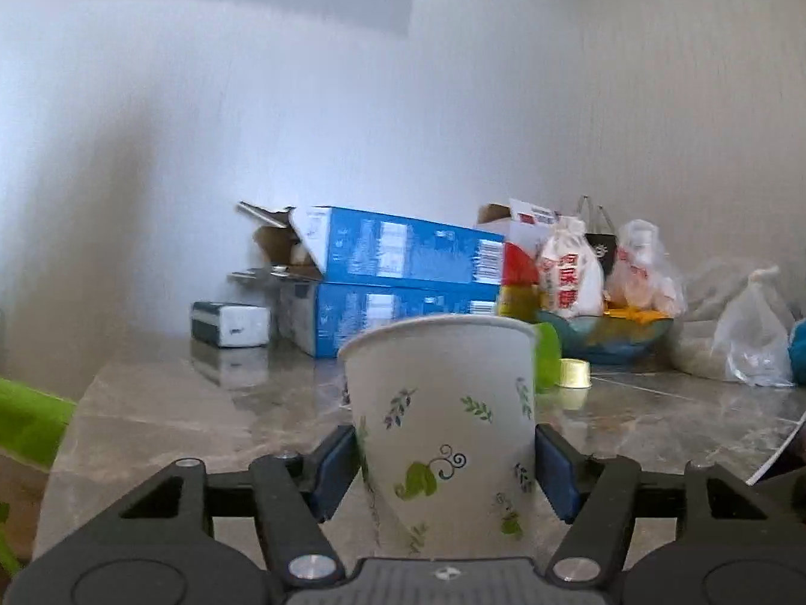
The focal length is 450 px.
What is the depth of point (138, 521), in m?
0.061
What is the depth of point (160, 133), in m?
0.622
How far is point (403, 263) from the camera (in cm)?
63.7
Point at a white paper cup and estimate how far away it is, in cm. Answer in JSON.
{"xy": [442, 390], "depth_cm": 12.0}
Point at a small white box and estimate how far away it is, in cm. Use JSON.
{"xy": [225, 325], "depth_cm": 60.4}
